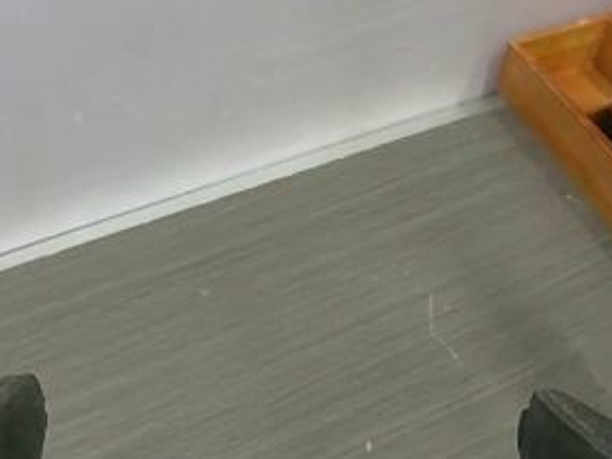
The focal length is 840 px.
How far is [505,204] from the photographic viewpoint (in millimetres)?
595

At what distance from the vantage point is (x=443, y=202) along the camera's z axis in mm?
593

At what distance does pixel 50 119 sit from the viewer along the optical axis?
51.3 centimetres

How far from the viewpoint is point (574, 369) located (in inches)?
19.98

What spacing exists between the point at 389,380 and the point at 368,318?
0.05m

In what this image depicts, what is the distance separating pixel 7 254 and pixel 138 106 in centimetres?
13.3

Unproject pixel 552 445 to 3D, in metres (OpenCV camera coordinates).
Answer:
(0.039, 0.034, 0.129)

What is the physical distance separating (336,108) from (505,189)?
135 mm

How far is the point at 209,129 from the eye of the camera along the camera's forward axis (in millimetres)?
579

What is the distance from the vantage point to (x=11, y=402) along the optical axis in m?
0.13

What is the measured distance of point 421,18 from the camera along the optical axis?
0.60 meters

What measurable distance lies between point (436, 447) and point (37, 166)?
0.984 feet

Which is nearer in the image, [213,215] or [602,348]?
[602,348]

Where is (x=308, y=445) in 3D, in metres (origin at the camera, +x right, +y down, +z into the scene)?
(0.001, 0.122, 0.469)

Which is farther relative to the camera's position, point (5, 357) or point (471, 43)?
point (471, 43)

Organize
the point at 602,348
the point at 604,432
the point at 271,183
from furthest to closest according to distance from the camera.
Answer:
the point at 271,183 → the point at 602,348 → the point at 604,432

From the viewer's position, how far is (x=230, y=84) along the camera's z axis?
56.1 centimetres

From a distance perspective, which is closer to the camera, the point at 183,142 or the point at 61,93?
the point at 61,93

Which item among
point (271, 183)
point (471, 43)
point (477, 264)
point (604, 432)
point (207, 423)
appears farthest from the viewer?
point (471, 43)

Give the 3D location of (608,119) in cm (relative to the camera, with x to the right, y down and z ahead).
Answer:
(20.6, -7.5, 58.3)

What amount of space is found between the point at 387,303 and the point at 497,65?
0.790 ft

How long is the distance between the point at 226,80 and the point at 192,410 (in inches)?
8.48

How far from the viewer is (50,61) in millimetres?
485
